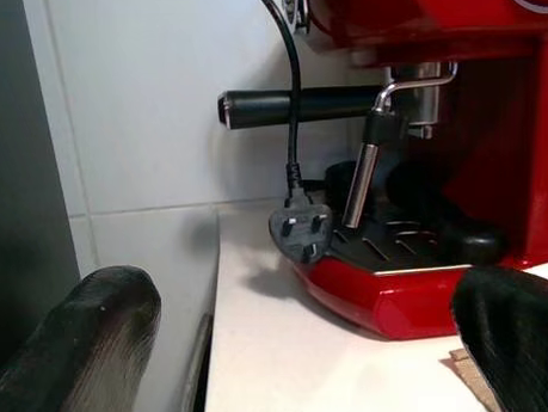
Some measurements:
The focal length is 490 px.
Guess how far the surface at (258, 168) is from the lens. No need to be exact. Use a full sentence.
The z-distance from the camera to the surface at (258, 168) is 0.53 m.
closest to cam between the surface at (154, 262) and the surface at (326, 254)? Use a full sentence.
In this photo, of the surface at (154, 262) and the surface at (326, 254), the one closer to the camera is the surface at (326, 254).
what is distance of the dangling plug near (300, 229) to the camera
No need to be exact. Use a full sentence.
The estimated depth of the dangling plug near (300, 229) from the camera is 0.35 m.
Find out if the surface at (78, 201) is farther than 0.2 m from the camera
Yes.
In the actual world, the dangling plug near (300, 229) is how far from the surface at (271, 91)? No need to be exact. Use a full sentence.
The dangling plug near (300, 229) and the surface at (271, 91) sit about 0.11 m from each other.
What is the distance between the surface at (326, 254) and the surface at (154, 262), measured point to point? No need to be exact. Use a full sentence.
Measured point to point, the surface at (326, 254) and the surface at (154, 262) are 0.25 m apart.
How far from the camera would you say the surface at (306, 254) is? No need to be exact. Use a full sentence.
As far as I can tell, the surface at (306, 254) is 0.34 m from the camera.
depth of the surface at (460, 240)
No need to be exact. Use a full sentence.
The camera's distance to the surface at (460, 240) comes out to 0.33 m.
